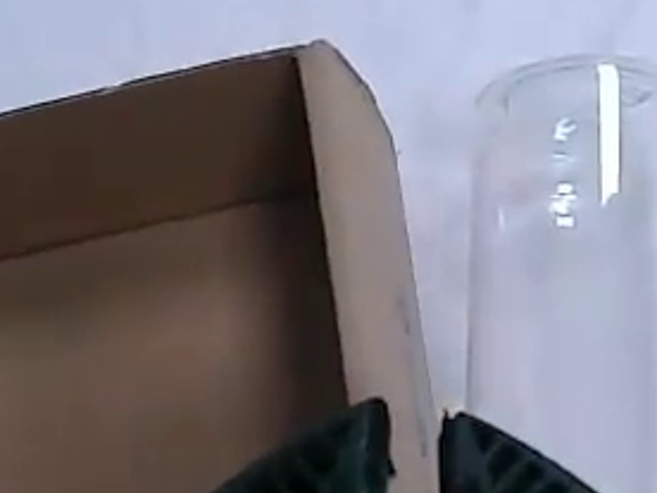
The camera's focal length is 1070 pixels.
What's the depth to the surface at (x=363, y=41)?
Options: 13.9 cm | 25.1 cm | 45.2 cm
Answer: 25.1 cm
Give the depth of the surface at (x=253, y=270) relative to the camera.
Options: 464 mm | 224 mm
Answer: 224 mm
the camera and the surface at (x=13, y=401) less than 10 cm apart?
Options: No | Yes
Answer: No
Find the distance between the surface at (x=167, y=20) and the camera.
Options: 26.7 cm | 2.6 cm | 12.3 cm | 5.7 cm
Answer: 26.7 cm
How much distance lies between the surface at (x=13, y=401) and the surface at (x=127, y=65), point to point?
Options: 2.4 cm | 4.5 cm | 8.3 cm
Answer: 8.3 cm
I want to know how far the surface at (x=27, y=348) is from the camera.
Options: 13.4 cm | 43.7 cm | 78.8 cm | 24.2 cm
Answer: 24.2 cm
